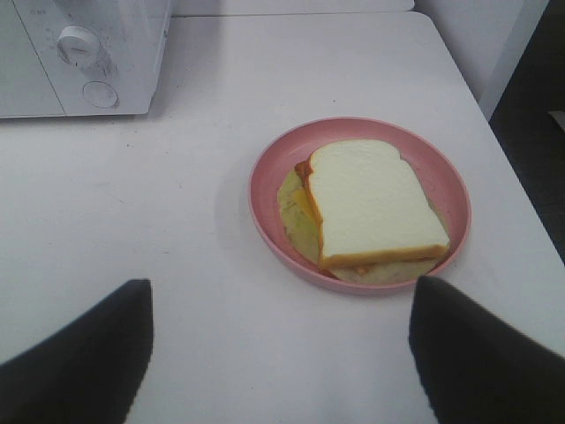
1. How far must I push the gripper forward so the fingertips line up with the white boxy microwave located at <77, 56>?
35.1 centimetres
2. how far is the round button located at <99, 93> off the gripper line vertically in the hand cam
0.3 centimetres up
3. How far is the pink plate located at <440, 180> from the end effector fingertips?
37.1 centimetres
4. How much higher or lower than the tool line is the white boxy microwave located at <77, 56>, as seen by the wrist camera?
4.3 centimetres up
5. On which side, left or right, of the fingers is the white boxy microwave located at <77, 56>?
Left
